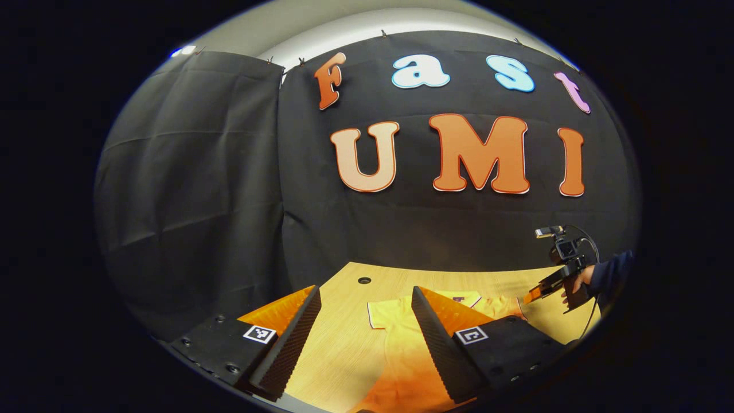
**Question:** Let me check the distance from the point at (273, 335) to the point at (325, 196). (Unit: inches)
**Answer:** Approx. 31 inches

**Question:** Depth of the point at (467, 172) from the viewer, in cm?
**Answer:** Approx. 55 centimetres

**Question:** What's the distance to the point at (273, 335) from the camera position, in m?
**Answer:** Approx. 0.07 metres

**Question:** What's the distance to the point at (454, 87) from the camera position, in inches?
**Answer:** Approx. 19 inches

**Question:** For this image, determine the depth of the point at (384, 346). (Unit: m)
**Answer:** Approx. 0.33 metres

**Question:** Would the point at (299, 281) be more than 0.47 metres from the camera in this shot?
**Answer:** Yes

